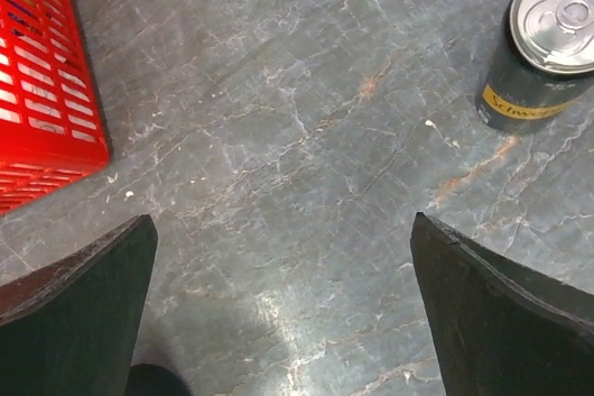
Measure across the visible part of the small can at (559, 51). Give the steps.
Physical size ≈ 5.2 cm
Edges: (510, 2), (592, 84)
Size in the image = sqrt((592 - 510)^2 + (84 - 2)^2) = 116 px
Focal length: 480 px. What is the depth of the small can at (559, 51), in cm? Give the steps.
Distance from the camera = focal length * physical size / size in the image = 480 * 5.2 / 116 = 21.5 cm
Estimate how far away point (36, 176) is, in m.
0.39
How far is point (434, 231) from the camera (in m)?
0.13
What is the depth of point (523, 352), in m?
0.08
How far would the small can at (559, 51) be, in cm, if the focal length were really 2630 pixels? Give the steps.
Distance from the camera = focal length * physical size / size in the image = 2630 * 5.2 / 116 = 117.9 cm
